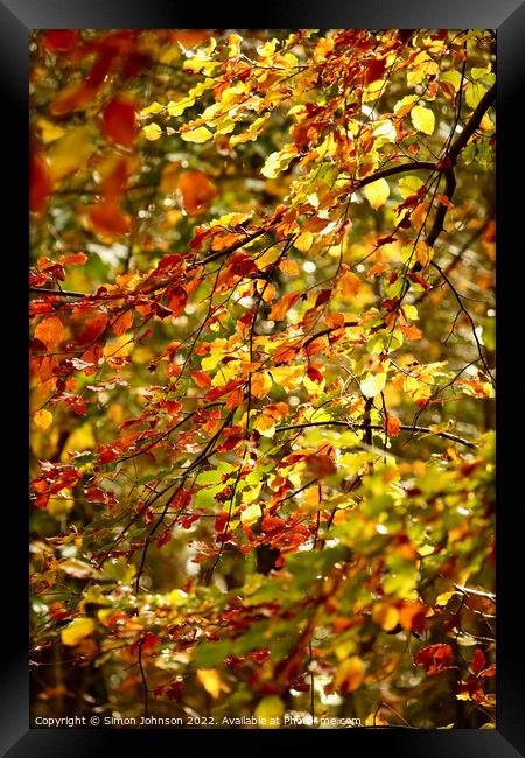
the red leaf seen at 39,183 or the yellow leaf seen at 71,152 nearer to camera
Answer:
The yellow leaf
